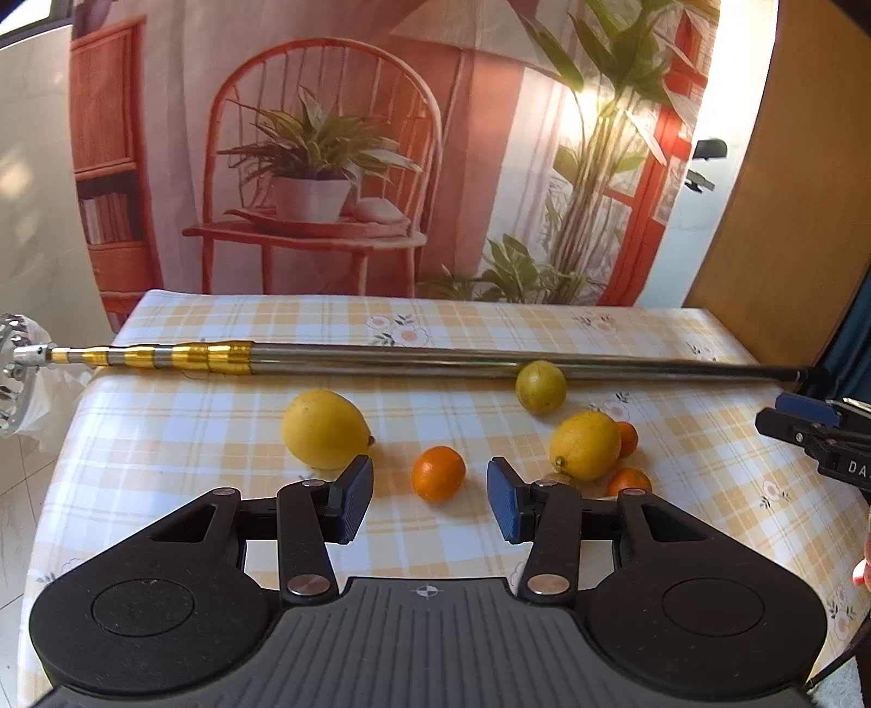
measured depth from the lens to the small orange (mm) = 269
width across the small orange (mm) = 36
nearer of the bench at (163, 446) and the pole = bench
